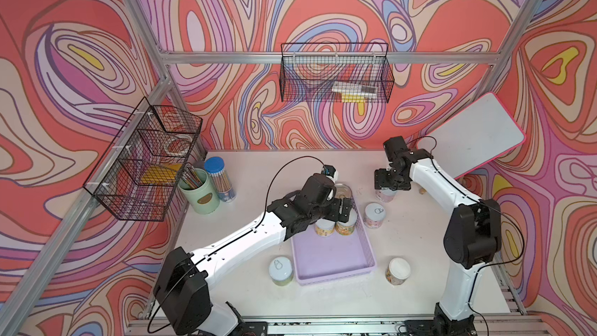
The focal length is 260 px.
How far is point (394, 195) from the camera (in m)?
0.96
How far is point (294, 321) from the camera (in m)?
0.79
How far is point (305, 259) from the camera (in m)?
0.90
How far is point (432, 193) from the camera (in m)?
0.62
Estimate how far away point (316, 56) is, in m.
0.89
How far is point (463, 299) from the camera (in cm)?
60.3
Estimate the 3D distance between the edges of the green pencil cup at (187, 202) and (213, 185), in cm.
11.1
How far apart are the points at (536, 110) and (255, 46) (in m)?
0.92
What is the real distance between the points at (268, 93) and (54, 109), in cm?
63.9
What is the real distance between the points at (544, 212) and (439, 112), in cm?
53.8
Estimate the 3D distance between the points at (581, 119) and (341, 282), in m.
0.79
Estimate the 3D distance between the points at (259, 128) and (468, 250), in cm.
92.7
